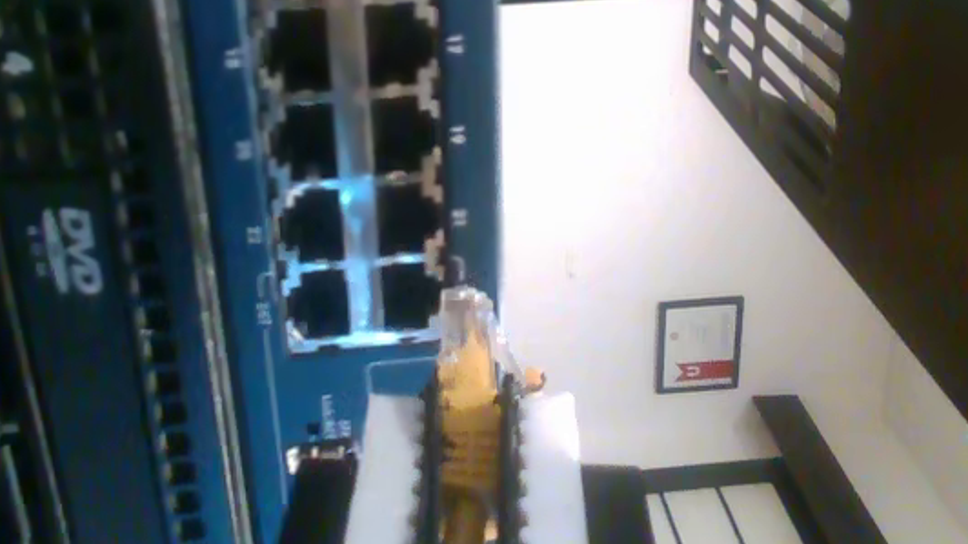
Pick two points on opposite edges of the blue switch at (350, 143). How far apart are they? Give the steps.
Actual size ~ 4.4 cm
Edge pixels: (203, 162), (497, 125)
Apparent size = sqrt((497 - 203)**2 + (162 - 125)**2) = 296 px
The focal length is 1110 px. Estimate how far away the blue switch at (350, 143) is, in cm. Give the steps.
Distance = focal length * actual size / apparent size = 1110 * 4.4 / 296 = 16.5 cm
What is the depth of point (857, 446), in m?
5.06
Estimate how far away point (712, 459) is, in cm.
539.5
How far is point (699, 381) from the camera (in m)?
5.21
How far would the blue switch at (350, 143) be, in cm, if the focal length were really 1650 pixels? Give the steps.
Distance = focal length * actual size / apparent size = 1650 * 4.4 / 296 = 24.5 cm
